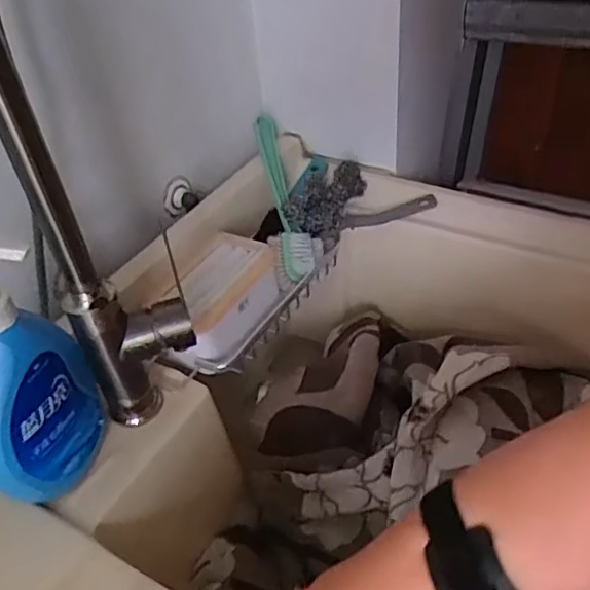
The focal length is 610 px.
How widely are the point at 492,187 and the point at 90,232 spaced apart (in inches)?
18.63

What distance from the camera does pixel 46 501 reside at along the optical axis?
17.97 inches

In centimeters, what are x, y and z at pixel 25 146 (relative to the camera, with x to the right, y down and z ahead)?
(-16.2, -8.9, 36.7)

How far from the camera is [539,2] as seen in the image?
1.994ft

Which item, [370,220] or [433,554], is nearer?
[433,554]

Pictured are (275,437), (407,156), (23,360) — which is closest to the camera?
(23,360)

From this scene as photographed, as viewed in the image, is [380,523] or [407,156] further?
[407,156]

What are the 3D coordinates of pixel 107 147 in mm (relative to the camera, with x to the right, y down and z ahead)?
(-172, -135, 561)

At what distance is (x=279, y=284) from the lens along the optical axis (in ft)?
2.073

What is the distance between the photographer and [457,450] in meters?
0.551

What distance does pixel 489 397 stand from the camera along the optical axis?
1.929ft

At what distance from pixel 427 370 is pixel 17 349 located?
38.8cm

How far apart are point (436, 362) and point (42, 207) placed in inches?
16.46

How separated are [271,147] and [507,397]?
36.9 cm

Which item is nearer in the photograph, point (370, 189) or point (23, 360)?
point (23, 360)

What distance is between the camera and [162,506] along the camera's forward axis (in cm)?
54.9

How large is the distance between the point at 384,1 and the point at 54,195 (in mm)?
489

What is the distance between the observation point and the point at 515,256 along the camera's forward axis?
62.1cm

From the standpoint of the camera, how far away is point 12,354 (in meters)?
0.395

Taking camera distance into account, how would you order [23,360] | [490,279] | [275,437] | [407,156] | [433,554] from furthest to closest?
1. [407,156]
2. [490,279]
3. [275,437]
4. [23,360]
5. [433,554]

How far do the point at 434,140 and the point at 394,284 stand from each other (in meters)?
0.415

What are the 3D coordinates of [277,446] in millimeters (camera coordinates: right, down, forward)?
(-17, 146, 591)

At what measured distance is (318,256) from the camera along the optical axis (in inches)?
25.92
